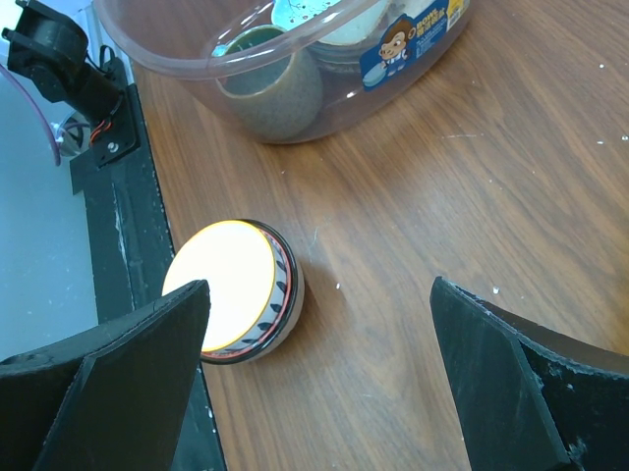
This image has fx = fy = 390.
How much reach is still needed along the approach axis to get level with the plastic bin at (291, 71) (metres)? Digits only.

0.237

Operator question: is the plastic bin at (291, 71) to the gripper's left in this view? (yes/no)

yes

